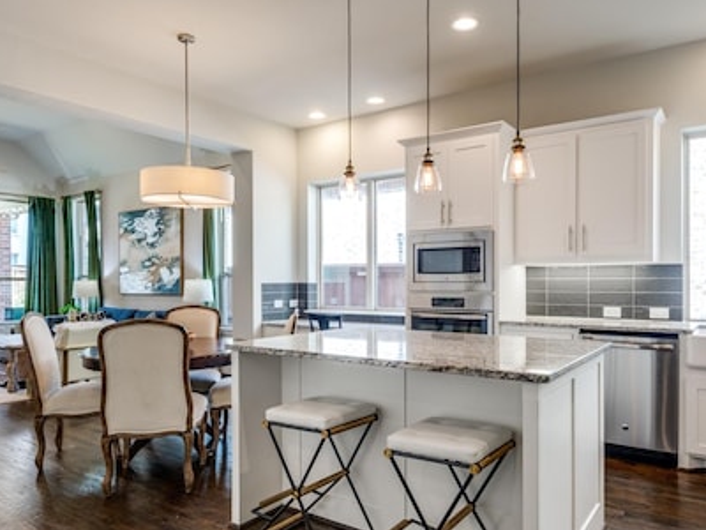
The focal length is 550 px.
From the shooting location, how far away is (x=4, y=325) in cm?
878

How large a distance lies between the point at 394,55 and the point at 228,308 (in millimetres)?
4244

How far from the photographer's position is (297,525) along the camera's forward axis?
2.72m

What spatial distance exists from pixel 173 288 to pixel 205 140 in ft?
10.1

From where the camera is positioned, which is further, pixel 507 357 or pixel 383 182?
pixel 383 182

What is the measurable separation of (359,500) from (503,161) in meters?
2.83

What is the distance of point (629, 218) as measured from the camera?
390 cm

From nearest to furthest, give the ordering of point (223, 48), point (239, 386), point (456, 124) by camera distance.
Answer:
point (239, 386)
point (223, 48)
point (456, 124)

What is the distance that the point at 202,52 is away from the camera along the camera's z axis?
415 cm

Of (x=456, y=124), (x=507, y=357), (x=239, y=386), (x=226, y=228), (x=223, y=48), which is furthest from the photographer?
(x=226, y=228)

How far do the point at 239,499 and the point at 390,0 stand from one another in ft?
9.66

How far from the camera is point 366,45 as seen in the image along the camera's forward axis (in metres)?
4.03

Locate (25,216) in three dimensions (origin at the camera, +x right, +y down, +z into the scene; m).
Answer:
(-5.51, -0.80, 9.36)

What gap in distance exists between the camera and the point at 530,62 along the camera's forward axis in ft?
14.2

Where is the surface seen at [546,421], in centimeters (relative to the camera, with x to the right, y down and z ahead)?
(68, 55, 191)

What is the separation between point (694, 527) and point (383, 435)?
164 centimetres

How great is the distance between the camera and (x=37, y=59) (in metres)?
3.97

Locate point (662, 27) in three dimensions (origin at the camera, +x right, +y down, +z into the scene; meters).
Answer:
(2.07, -1.58, 3.71)

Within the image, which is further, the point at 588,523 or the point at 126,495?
the point at 126,495

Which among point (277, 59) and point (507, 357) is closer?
point (507, 357)

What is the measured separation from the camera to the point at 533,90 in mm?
4590

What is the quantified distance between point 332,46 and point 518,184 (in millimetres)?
1789

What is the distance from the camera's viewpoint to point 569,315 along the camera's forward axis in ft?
14.7
